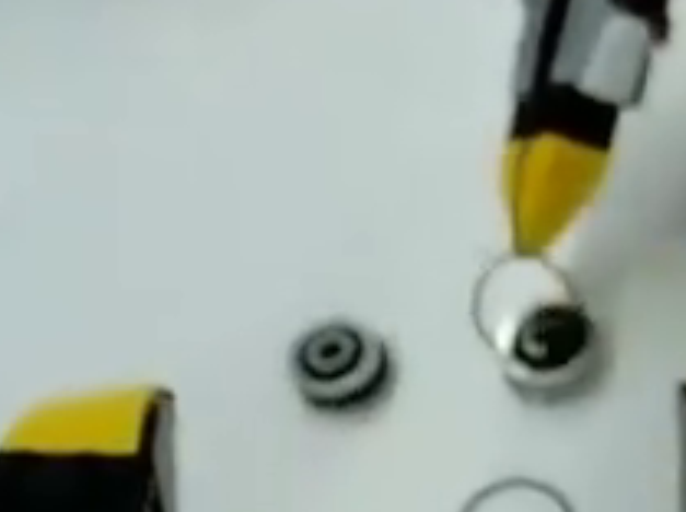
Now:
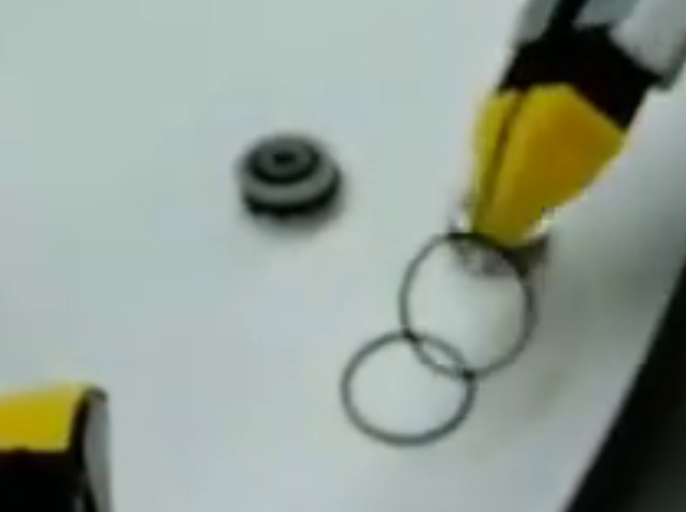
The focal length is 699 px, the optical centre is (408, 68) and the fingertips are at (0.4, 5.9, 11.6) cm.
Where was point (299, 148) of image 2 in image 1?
[341, 336]
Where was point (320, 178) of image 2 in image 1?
[368, 363]
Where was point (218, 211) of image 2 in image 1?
[284, 413]
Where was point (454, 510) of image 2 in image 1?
out of view
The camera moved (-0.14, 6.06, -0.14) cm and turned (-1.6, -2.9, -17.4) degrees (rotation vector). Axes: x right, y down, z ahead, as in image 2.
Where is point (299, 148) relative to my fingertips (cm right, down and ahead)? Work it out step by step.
Same point in image 1: (341, 336)
Lens distortion: too large to triangulate
Estimated depth ≈ 29.2 cm
Right of the camera = (x - centre x) * depth / focal length = (299 - 408) * 29.2 / 699 = -4.6 cm
Down from the camera = (y - centre y) * depth / focal length = (148 - 68) * 29.2 / 699 = 3.3 cm
Offset = (right, down, depth) - fingertips = (-4.6, 3.3, 29.2) - (0.4, 5.9, 11.6) = (-5.0, -2.6, 17.6) cm
Is that point where the fingertips would close? no
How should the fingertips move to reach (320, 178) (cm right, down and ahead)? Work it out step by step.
Same point in image 1: (368, 363)
Lens distortion: too large to triangulate
Estimated depth ≈ 27.9 cm
Right of the camera = (x - centre x) * depth / focal length = (320 - 408) * 27.9 / 699 = -3.5 cm
Down from the camera = (y - centre y) * depth / focal length = (178 - 68) * 27.9 / 699 = 4.4 cm
Offset = (right, down, depth) - fingertips = (-3.5, 4.4, 27.9) - (0.4, 5.9, 11.6) = (-3.9, -1.5, 16.3) cm
Is that point where the fingertips would close? no
